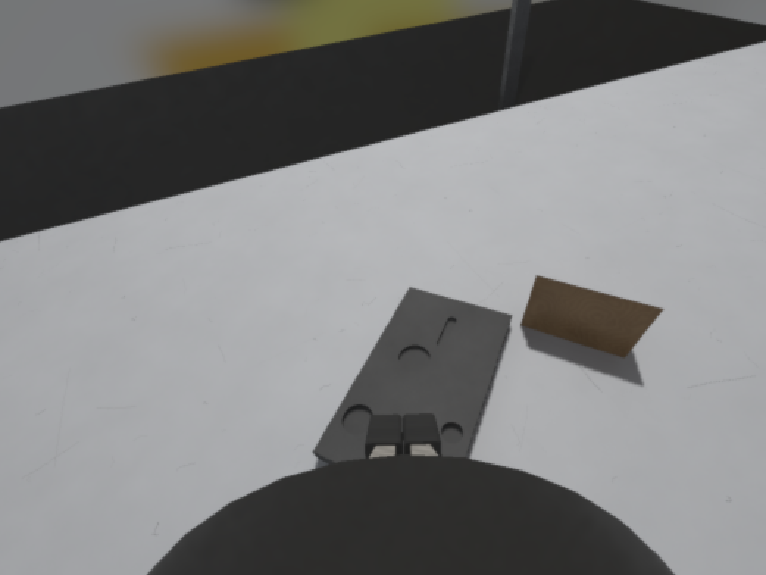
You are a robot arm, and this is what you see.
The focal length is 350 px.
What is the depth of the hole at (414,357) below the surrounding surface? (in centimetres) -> 0.4
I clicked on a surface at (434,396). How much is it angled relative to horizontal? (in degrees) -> 0
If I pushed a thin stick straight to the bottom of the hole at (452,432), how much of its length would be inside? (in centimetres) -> 0.6
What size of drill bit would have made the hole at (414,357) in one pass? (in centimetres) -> 2.4
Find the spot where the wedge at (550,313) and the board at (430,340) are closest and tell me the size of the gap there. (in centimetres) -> 0.9
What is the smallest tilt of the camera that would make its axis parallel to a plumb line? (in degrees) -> 45
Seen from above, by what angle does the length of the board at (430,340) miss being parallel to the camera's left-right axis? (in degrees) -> 64
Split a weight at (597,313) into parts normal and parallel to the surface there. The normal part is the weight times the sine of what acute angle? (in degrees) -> 0
